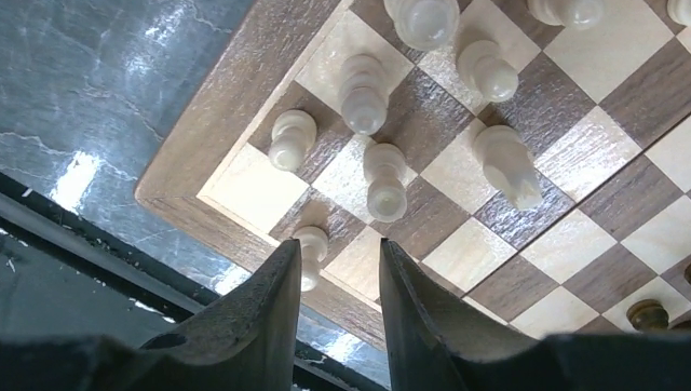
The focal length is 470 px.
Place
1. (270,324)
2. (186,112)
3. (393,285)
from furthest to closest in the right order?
1. (186,112)
2. (393,285)
3. (270,324)

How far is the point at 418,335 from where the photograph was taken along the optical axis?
0.076 metres

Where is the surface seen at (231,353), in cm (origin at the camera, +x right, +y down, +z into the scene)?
(-1.5, 2.1, 6.3)

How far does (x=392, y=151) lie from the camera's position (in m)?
0.171

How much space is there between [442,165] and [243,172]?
0.254ft

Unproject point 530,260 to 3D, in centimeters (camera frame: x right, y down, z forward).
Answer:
(8.0, 2.8, 20.1)

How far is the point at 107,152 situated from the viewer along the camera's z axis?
20.8cm

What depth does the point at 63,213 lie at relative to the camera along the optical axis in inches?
9.58

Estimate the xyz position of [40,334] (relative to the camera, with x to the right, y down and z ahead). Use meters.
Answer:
(-0.175, 0.080, 0.264)

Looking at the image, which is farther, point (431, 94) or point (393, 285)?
point (431, 94)

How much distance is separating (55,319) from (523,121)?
0.262 m

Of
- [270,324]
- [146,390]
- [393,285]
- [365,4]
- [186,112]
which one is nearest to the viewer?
[146,390]

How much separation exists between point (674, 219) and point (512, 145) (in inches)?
3.52

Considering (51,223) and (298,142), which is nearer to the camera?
(298,142)

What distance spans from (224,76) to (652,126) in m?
0.156

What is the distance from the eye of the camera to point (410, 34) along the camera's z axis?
11.0cm

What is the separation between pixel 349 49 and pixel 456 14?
0.054m

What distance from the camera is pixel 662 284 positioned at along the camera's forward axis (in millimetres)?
207

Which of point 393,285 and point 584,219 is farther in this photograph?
point 584,219

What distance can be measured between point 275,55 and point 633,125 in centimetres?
13.1

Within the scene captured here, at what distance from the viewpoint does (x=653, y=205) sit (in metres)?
0.186

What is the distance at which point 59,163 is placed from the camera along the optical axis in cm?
21.1

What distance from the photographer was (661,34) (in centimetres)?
15.3
